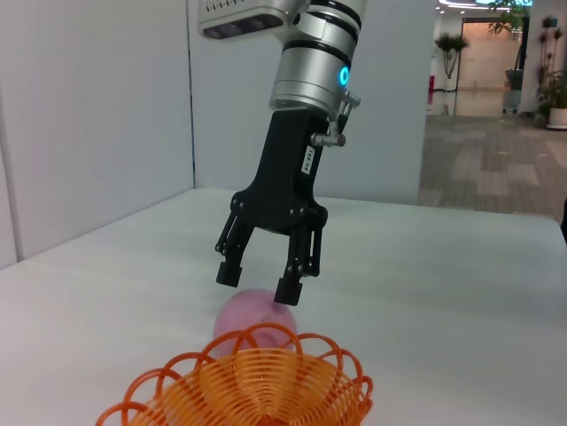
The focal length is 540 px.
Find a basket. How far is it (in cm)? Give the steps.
Position in the image: (254, 386)
Endpoints: (142, 374), (362, 374)
Apparent size = 362 - 142 = 220 px
True size ≈ 12.7 cm
Distance = focal length × true size / apparent size = 540 × 12.7 / 220 = 31.2 cm
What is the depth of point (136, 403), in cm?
29.1
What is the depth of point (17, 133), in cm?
56.4
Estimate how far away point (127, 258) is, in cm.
60.0
